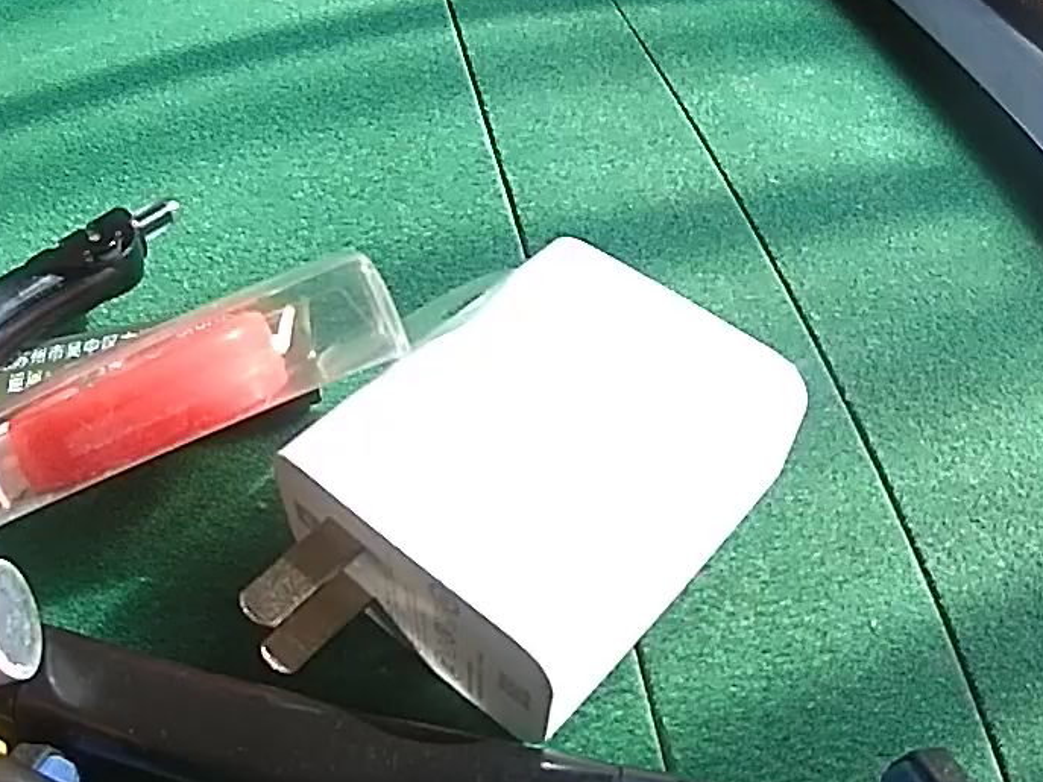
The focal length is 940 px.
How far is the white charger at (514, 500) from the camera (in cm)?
11.6
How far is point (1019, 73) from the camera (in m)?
0.224
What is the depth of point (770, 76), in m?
0.224
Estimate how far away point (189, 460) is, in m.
0.145
